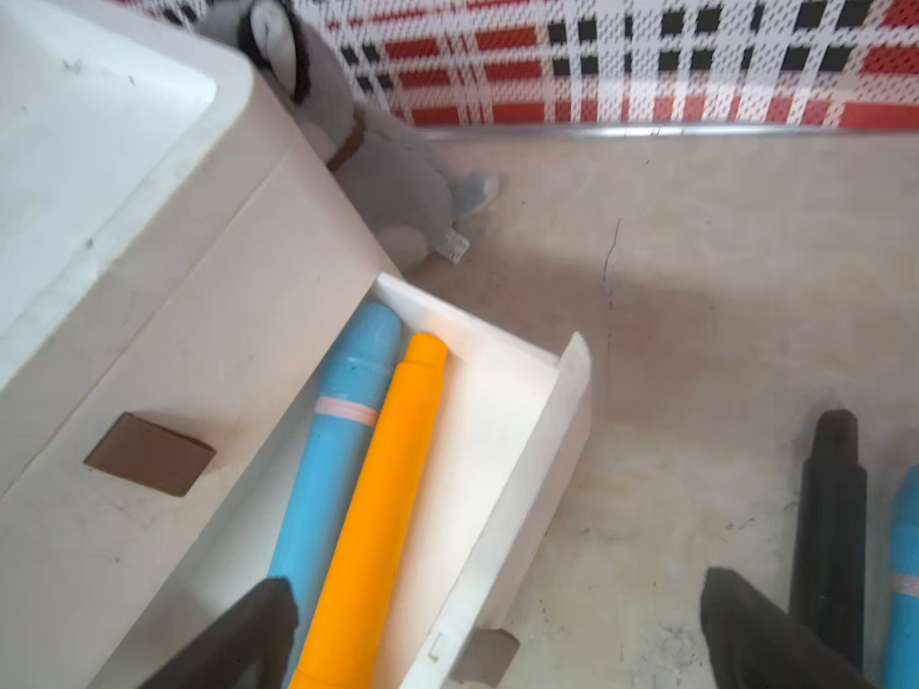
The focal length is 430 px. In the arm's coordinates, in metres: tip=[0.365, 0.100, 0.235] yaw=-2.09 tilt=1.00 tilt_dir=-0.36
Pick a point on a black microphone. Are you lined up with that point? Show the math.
Black microphone: pixel (830, 522)
Going straight down, the gripper lands at: (572, 626)
Error right in the image ≈ 0.155 m
Error up in the image ≈ 0.051 m
Image right, in the arm's axes = (cos(yaw), sin(yaw)) = (cos(-2.09), sin(-2.09)) = (-0.496, -0.868)
Image up, in the arm's axes = (-sin(yaw), cos(yaw)) = (0.868, -0.496)
Move = error right × image right + error up × image up = 0.155 × (-0.496, -0.868) + 0.051 × (0.868, -0.496) = (-0.033, -0.160) m
New position = tip + move = (0.365, 0.100) + (-0.033, -0.160) = (0.332, -0.060) m
Length of the move = √((-0.033)² + (-0.160)²) = 0.163 m
Lined up (within 0.02 m)? 0.163 ≥ 0.02, so no
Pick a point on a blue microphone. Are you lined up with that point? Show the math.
Blue microphone: pixel (341, 442)
Going straight down, the gripper lands at: (572, 626)
Error right in the image ≈ -0.116 m
Error up in the image ≈ 0.084 m
Image right, in the arm's axes = (cos(yaw), sin(yaw)) = (cos(-2.09), sin(-2.09)) = (-0.496, -0.868)
Image up, in the arm's axes = (-sin(yaw), cos(yaw)) = (0.868, -0.496)
Move = error right × image right + error up × image up = -0.116 × (-0.496, -0.868) + 0.084 × (0.868, -0.496) = (0.130, 0.059) m
New position = tip + move = (0.365, 0.100) + (0.130, 0.059) = (0.495, 0.159) m
Length of the move = √(0.130² + 0.059²) = 0.143 m
Lined up (within 0.02 m)? 0.143 ≥ 0.02, so no
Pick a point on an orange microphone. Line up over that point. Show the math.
Orange microphone: pixel (386, 509)
Going straight down, the gripper lands at: (572, 626)
Error right in the image ≈ -0.086 m
Error up in the image ≈ 0.049 m
Image right, in the arm's axes = (cos(yaw), sin(yaw)) = (cos(-2.09), sin(-2.09)) = (-0.496, -0.868)
Image up, in the arm's axes = (-sin(yaw), cos(yaw)) = (0.868, -0.496)
Move = error right × image right + error up × image up = -0.086 × (-0.496, -0.868) + 0.049 × (0.868, -0.496) = (0.085, 0.050) m
New position = tip + move = (0.365, 0.100) + (0.085, 0.050) = (0.450, 0.150) m
Length of the move = √(0.085² + 0.050²) = 0.099 m
Already lined up (within 0.02 m)? 0.099 ≥ 0.02, so no
